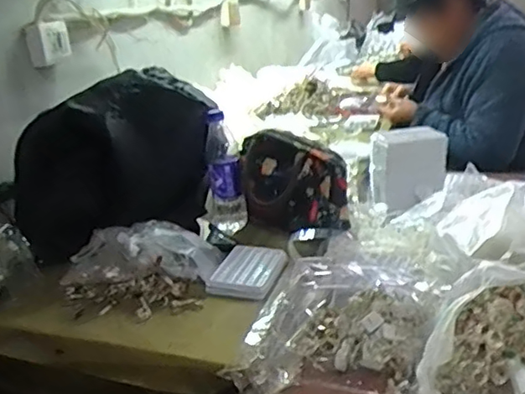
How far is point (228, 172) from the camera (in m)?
1.071
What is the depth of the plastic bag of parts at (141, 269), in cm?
90.9
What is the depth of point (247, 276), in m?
0.900
